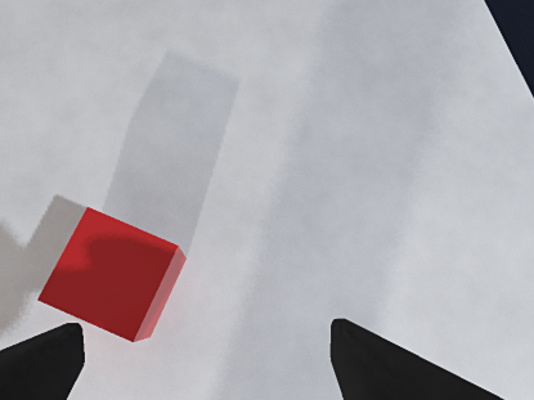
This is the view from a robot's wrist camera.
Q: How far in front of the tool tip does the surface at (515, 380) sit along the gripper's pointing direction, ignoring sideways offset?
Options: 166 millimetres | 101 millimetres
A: 101 millimetres
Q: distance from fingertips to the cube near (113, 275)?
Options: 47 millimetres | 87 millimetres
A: 87 millimetres
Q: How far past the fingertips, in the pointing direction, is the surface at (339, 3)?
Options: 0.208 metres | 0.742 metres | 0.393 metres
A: 0.208 metres
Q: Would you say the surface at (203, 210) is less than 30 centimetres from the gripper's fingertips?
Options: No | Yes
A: Yes
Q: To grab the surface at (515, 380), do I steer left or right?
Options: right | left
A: right
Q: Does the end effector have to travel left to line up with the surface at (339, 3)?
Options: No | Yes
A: No
